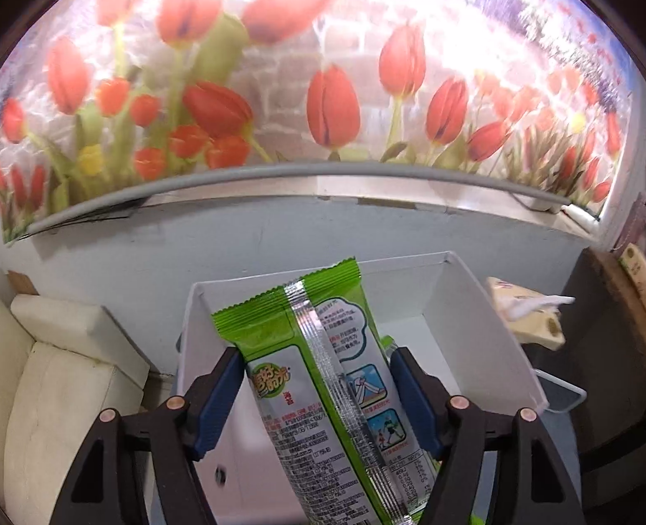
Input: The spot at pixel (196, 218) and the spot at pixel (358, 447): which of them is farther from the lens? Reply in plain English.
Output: The spot at pixel (196, 218) is farther.
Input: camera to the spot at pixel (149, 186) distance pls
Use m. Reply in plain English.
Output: It's roughly 0.263 meters from the lens.
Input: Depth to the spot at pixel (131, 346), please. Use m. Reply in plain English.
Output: Its depth is about 0.588 meters.
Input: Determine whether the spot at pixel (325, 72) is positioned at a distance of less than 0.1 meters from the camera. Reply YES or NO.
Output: NO
